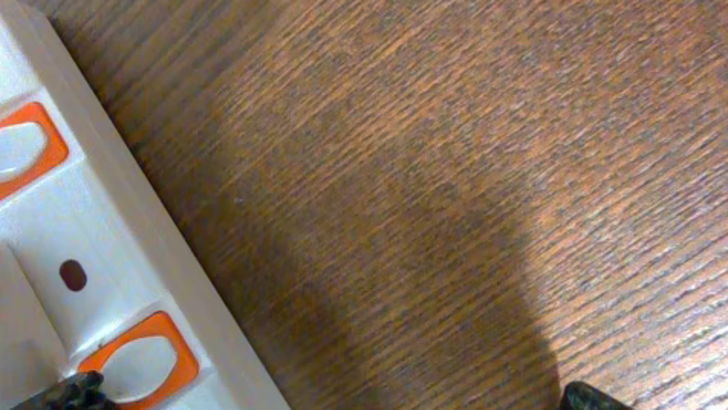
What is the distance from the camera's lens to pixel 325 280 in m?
0.112

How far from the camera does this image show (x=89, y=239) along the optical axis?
0.098 metres

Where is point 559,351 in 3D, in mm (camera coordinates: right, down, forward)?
(39, 30, 102)

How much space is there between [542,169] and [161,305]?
82 millimetres

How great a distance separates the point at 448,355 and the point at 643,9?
3.08 inches

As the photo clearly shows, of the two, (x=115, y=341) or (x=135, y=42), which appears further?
(x=135, y=42)

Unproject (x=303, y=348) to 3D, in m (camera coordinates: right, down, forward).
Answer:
(-0.014, 0.033, 0.113)

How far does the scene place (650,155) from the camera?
9.8 cm

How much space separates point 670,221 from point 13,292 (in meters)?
0.122

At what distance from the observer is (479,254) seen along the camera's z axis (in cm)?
10.5

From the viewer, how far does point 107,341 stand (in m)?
0.095

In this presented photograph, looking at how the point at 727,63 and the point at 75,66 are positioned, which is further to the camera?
the point at 75,66

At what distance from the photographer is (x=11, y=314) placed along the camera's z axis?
80mm

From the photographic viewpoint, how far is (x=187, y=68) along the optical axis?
0.391ft

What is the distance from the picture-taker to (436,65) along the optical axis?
0.107m

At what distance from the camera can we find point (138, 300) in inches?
3.81

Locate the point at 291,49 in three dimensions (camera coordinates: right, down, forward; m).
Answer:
(-0.017, -0.036, 0.114)

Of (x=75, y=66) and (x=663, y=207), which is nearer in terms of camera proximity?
(x=663, y=207)

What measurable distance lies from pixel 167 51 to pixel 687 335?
0.421ft

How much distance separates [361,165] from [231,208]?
33 mm

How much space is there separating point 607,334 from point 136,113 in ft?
0.385
